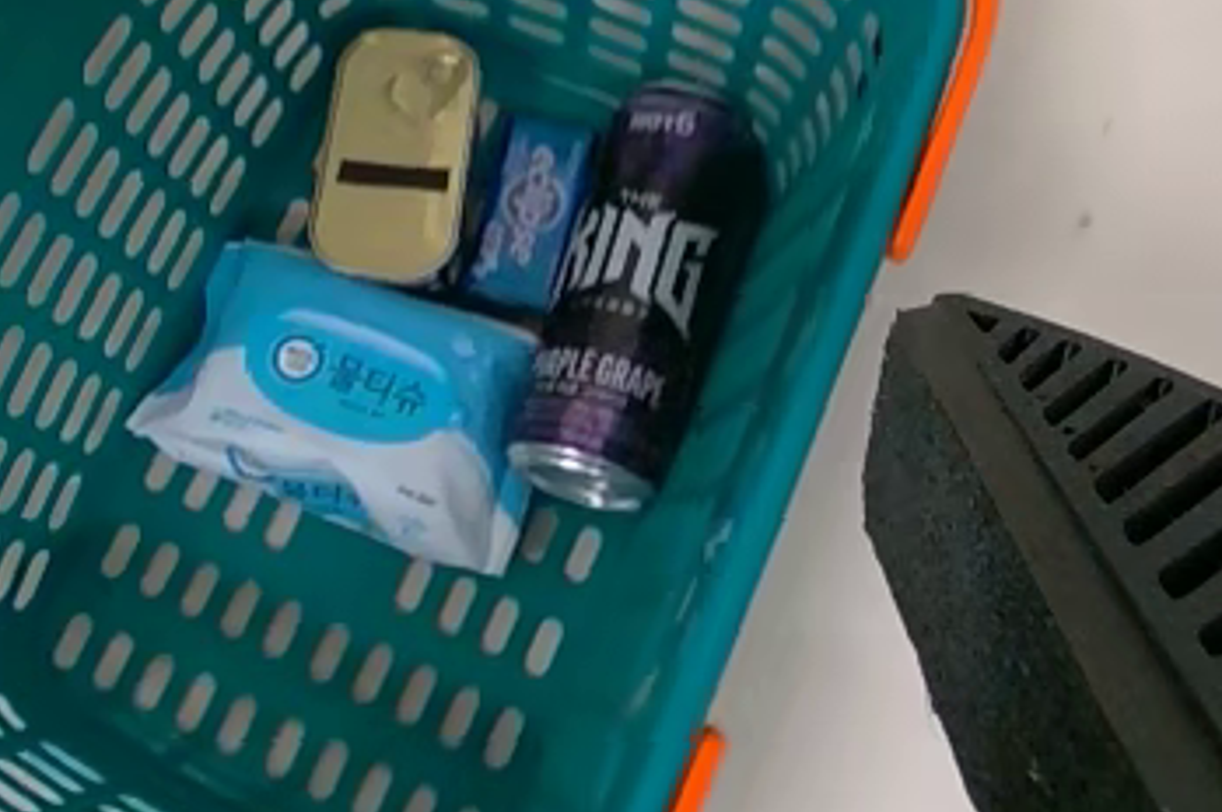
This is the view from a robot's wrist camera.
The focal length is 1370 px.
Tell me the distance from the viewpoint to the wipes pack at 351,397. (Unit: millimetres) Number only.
496

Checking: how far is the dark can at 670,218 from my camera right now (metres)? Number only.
0.496

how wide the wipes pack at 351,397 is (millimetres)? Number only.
120

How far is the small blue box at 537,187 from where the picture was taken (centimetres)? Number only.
54.4

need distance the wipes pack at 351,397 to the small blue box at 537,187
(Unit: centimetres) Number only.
11.4

